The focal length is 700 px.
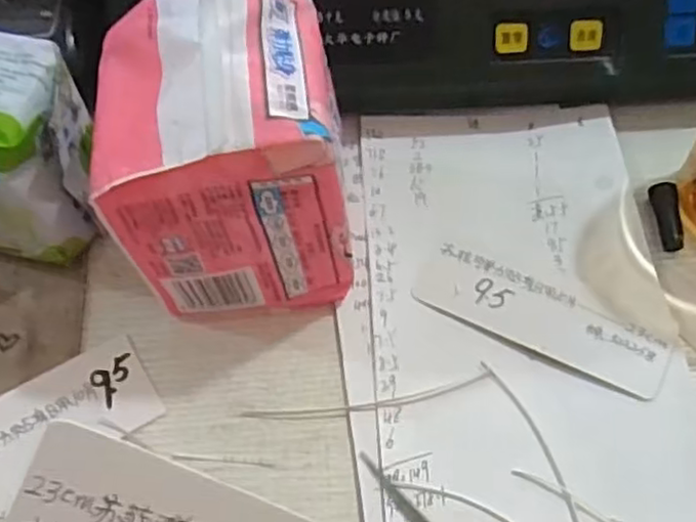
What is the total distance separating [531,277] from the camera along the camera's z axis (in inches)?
13.02

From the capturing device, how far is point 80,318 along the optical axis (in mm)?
325

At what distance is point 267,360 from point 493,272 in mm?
113

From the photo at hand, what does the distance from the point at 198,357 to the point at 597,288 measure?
0.606 ft

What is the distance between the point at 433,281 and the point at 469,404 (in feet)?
0.201

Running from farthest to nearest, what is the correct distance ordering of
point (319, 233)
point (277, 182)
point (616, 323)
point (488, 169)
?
point (488, 169) → point (616, 323) → point (319, 233) → point (277, 182)

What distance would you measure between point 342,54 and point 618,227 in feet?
0.526

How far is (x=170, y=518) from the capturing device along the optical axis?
0.180 metres

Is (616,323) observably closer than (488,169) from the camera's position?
Yes

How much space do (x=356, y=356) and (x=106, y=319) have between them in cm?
11.7

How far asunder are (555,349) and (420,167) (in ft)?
0.384

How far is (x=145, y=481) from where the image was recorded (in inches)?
7.00

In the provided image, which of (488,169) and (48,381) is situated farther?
(488,169)

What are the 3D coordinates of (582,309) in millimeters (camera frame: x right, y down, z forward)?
(106, 22, 320)

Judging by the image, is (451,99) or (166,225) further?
(451,99)

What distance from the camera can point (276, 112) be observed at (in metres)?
0.242

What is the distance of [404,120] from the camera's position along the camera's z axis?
38.1 centimetres

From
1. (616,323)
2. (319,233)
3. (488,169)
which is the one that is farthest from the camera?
(488,169)

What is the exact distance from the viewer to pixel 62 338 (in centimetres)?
31.8

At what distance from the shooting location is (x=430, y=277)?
334mm

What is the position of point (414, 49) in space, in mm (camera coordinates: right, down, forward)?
(34, -107, 357)

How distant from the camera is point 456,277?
0.333 metres

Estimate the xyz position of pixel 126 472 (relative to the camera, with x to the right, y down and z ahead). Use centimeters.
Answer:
(-5.6, 5.3, 17.7)
